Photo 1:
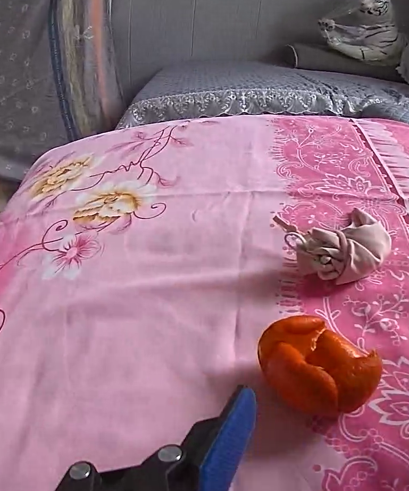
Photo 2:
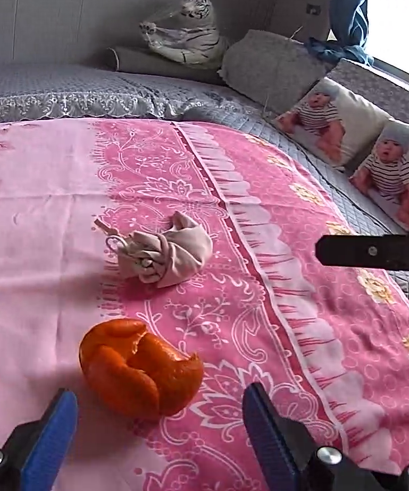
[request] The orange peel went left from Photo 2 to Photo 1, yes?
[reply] no
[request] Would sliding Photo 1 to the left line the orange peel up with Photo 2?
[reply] yes
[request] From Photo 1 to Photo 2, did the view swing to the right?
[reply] yes
